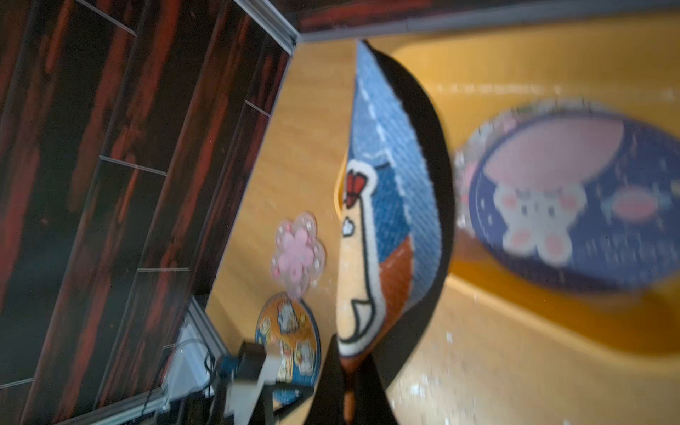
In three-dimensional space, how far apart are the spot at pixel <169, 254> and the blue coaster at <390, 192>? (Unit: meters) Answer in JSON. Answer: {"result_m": 0.720}
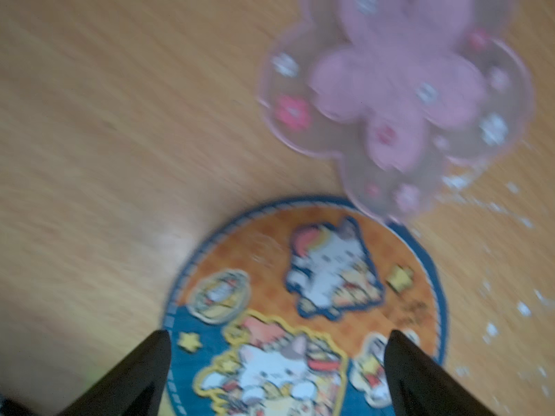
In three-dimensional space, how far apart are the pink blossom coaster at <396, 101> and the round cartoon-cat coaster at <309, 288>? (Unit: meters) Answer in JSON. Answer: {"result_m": 0.115}
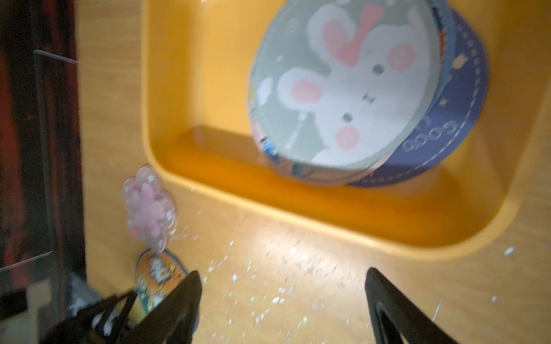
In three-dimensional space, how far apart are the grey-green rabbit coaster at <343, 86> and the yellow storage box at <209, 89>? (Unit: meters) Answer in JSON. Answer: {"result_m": 0.190}
